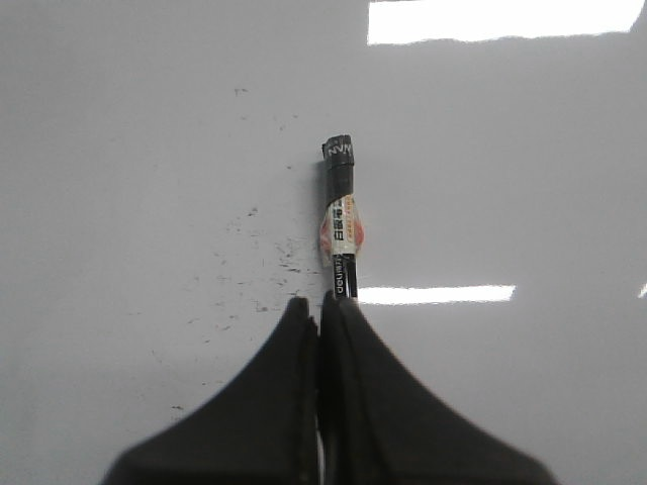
- Distance of the spot at (384, 136) from camera < 15 centimetres? True or false?
- False
- So how far away from us is the spot at (520, 326) in this picture?
- Approximately 33.2 centimetres
- The spot at (71, 72) and the spot at (337, 239): which is further from the camera?
- The spot at (71, 72)
- What is the distance between the camera and the spot at (563, 245)?
- Approximately 34.3 centimetres
- Less than 80 centimetres from the camera: is that where the spot at (598, 65) is? True or false?
- True
- Is the spot at (328, 79) more than 30 centimetres from where the picture was taken? True or false?
- True
- what's the real distance the spot at (337, 239) to the spot at (563, 245)
- Approximately 15.8 centimetres
- Distance of the spot at (328, 79) relative to the spot at (520, 326)?
- Approximately 21.9 centimetres
